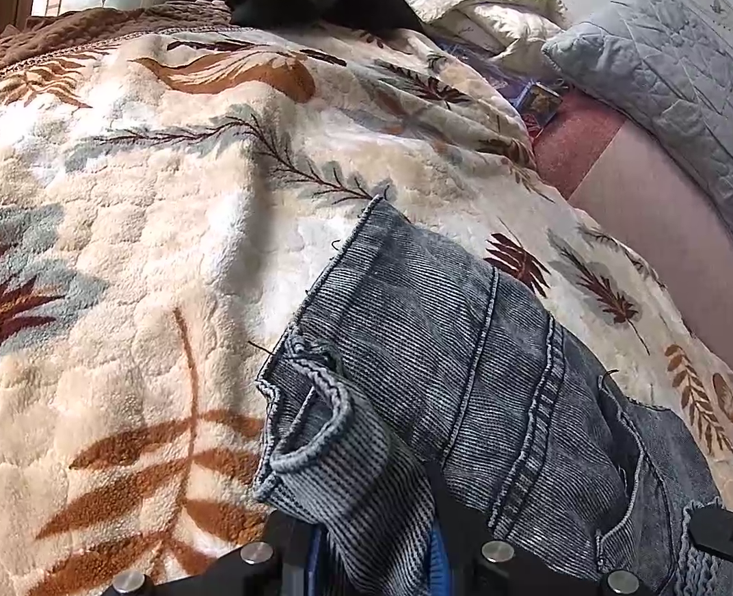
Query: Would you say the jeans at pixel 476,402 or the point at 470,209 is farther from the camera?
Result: The point at 470,209.
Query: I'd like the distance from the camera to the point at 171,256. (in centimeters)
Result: It's roughly 16.3 cm from the lens.
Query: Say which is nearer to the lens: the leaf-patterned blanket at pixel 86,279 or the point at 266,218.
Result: That's the leaf-patterned blanket at pixel 86,279.
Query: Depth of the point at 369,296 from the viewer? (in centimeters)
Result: The depth is 15.6 cm.
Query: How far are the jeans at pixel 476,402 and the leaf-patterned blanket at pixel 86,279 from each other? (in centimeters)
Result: roughly 15.7 cm
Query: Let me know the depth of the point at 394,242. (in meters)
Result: Its depth is about 0.182 m.
